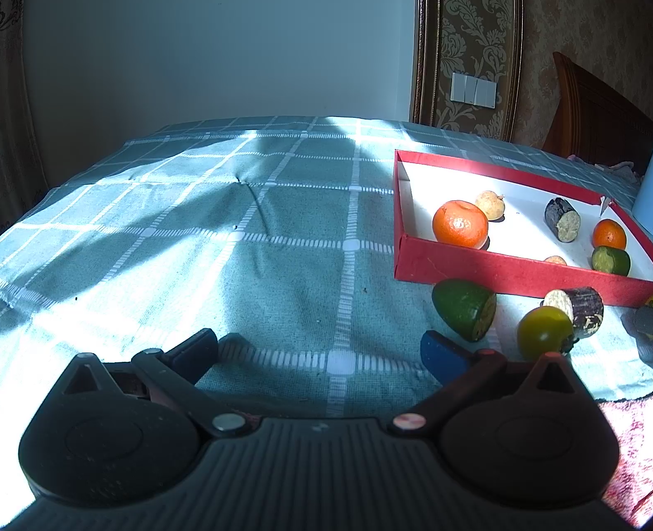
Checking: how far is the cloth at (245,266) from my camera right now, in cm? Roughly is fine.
The cloth at (245,266) sits about 21 cm away.

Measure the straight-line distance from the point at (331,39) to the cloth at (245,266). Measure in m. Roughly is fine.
I get 0.77 m.

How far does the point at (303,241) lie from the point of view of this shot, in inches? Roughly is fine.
Roughly 9 in.

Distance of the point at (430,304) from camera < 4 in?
Nope

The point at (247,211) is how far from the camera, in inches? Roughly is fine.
Approximately 11 in.

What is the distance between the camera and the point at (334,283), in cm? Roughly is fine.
20 cm from the camera.

